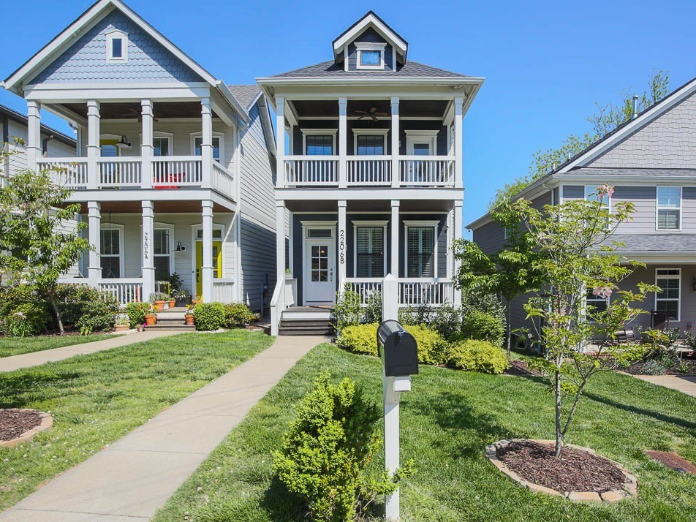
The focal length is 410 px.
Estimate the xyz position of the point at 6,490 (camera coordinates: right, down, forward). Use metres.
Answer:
(-2.82, 1.89, 3.38)

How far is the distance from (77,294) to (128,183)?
379cm

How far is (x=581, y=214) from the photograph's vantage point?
4631 mm

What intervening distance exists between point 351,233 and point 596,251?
1019cm

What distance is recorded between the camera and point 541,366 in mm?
4078

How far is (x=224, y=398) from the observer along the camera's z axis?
5814 mm

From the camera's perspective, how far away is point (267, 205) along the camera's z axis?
1991cm

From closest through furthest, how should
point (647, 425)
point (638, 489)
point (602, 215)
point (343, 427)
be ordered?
point (343, 427) < point (638, 489) < point (602, 215) < point (647, 425)

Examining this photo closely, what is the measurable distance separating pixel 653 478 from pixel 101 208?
615 inches

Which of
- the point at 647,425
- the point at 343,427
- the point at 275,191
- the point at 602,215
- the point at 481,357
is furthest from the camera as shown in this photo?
the point at 275,191

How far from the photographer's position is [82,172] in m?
13.6

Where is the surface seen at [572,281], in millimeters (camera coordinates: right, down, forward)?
(2268, 210, 4165)

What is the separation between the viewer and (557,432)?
409cm

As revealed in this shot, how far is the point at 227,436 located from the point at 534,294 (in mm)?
11656

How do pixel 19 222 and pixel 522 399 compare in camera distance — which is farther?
pixel 522 399

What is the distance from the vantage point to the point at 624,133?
1358 centimetres

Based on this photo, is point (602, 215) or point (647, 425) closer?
point (602, 215)

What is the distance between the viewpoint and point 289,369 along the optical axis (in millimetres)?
7535

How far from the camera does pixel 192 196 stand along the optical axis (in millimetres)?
12888

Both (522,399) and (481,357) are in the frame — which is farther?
(481,357)

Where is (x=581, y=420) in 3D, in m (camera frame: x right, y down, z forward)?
(3.18, 2.17, 5.63)

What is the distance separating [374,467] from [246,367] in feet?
14.7

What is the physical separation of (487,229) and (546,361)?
16.5m
